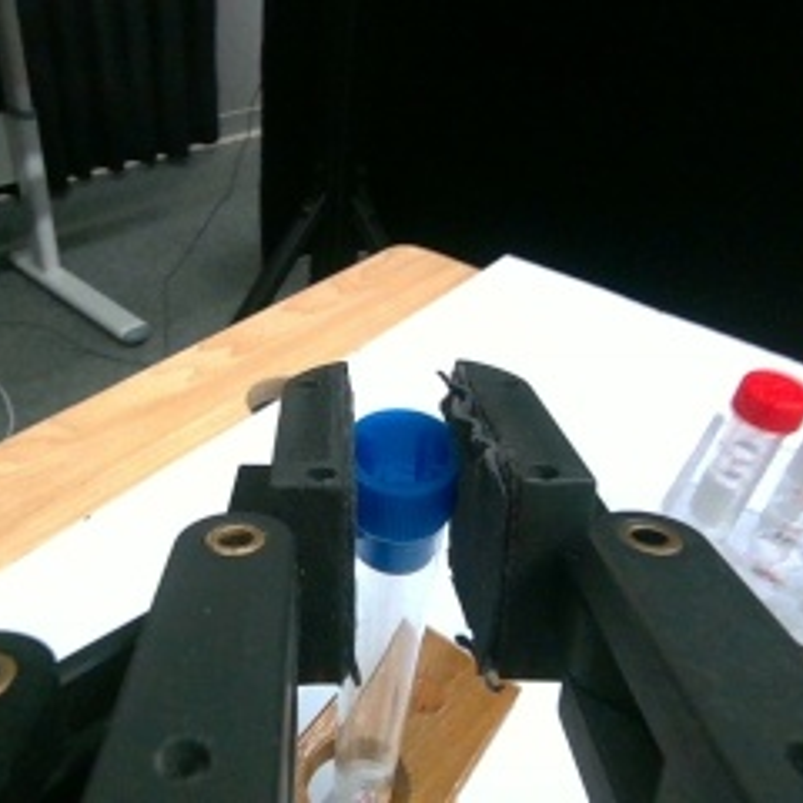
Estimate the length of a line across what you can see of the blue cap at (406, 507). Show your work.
True size: about 2.0 cm
Endpoints: (406, 409), (406, 570)
Apparent size = 570 - 409 = 161 px
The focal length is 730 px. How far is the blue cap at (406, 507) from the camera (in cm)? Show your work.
Distance = focal length * true size / apparent size = 730 * 2.0 / 161 = 9.1 cm
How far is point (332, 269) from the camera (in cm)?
157.6
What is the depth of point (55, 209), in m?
2.068
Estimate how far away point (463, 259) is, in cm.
134.0
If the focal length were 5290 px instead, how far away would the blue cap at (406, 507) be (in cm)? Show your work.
Distance = focal length * true size / apparent size = 5290 * 2.0 / 161 = 65.7 cm
